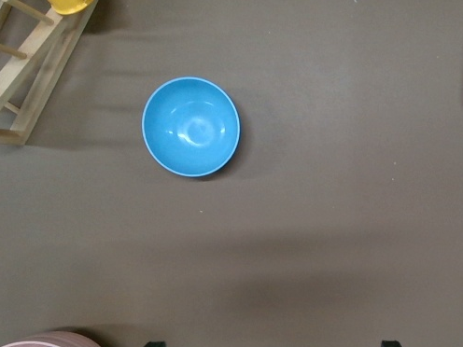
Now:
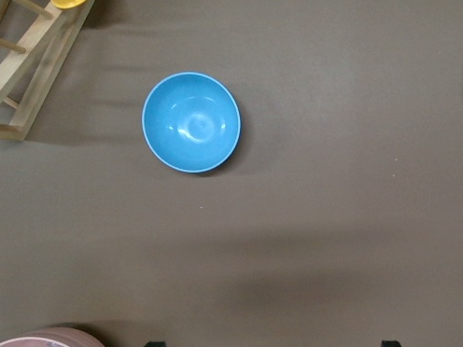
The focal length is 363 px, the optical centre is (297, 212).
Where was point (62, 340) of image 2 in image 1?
[61, 345]
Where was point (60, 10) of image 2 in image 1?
[61, 16]
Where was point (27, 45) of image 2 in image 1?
[28, 50]
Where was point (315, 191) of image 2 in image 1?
[314, 195]
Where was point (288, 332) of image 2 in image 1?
[288, 336]
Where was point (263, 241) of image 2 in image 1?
[263, 244]
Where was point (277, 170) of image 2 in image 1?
[277, 174]
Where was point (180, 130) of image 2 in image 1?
[180, 134]
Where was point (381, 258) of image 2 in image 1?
[380, 262]
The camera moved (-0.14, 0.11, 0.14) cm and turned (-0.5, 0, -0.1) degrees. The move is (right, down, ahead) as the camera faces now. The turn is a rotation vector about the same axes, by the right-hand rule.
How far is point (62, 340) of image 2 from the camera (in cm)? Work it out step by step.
Match in image 1: (61, 345)
Lens distortion: small
Without the rotation = (61, 345) rotated by (0.5, 0, 0.1) degrees = (62, 341)
Parallax in y = 341 - 340 = 1 px, too small to triangulate
Depth ≈ 50.9 cm
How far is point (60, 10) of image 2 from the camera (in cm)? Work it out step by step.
Match in image 1: (61, 16)
Lens distortion: small
Without the rotation = (61, 16) rotated by (0.5, 0, 0.1) degrees = (60, 11)
Parallax in y = 11 - 10 = 1 px, too small to triangulate
Depth ≈ 46.6 cm
